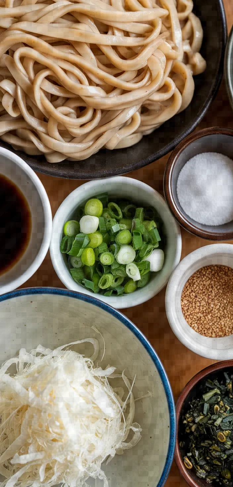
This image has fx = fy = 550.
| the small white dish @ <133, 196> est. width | 9.4 centimetres |
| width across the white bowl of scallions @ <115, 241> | 9.6 centimetres |
